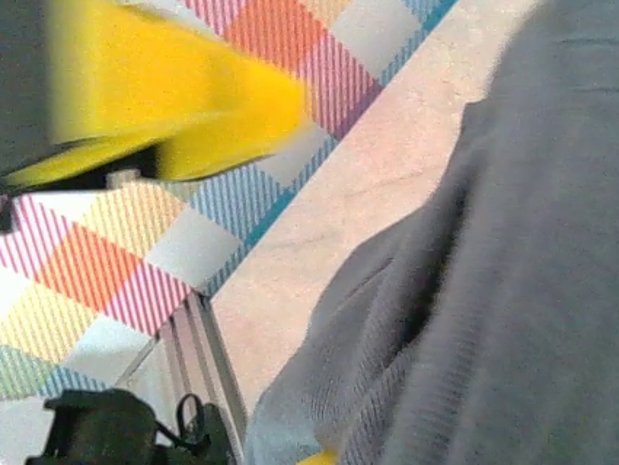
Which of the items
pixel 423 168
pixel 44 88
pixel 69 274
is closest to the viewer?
pixel 44 88

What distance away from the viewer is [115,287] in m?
0.705

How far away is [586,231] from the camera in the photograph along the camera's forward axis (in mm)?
77

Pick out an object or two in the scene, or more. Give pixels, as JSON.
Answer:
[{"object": "t-shirt", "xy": [603, 280]}]

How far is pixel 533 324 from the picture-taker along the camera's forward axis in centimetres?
6.8

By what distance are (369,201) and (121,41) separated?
427 mm

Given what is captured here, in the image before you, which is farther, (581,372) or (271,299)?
(271,299)

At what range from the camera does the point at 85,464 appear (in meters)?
0.381

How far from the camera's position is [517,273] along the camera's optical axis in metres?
0.073

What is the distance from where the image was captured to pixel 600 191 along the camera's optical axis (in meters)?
0.081

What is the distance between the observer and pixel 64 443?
39.3 centimetres

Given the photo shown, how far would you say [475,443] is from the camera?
0.060 m

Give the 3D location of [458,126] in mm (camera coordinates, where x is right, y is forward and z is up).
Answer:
(133, 508, 95)

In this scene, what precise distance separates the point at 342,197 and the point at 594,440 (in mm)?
525

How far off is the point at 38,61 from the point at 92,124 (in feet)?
0.060

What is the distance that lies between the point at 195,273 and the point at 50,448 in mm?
357

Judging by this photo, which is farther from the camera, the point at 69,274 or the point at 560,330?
the point at 69,274

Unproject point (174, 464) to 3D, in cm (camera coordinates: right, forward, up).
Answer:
(-10.4, 44.0, -17.8)
